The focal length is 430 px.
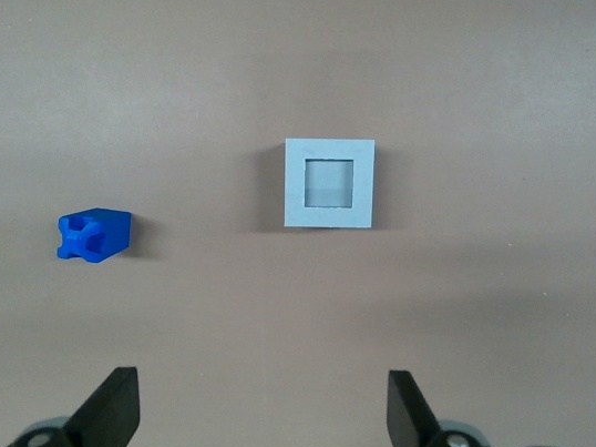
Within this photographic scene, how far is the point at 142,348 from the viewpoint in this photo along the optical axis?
54.2cm

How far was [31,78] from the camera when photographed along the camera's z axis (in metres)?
0.50

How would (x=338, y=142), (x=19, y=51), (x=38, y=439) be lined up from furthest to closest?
(x=19, y=51) → (x=338, y=142) → (x=38, y=439)

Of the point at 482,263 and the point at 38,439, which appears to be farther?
the point at 482,263

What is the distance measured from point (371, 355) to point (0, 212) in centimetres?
49.4

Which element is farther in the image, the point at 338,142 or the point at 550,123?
the point at 550,123

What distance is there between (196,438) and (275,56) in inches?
19.46

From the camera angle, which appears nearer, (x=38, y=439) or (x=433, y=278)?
(x=38, y=439)

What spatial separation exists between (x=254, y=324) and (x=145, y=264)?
154 millimetres

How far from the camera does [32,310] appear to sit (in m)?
0.54

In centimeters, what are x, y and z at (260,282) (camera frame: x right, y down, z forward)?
(-4.6, 7.3, 53.1)

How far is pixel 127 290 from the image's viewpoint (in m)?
0.53

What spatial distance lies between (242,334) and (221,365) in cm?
5.0

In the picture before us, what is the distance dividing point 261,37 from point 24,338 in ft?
1.57

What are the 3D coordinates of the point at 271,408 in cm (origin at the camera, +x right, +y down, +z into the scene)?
(-3.4, 24.1, 55.3)

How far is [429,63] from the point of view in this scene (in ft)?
1.63

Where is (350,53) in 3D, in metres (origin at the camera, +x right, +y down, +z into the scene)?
(0.061, -0.198, 0.496)

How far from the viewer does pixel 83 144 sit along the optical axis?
50.8 centimetres

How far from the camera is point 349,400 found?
0.55 meters

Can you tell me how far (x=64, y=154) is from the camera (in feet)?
1.67

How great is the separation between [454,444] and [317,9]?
0.49 metres

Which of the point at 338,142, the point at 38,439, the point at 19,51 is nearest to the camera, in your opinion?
the point at 38,439

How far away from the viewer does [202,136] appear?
0.51 meters
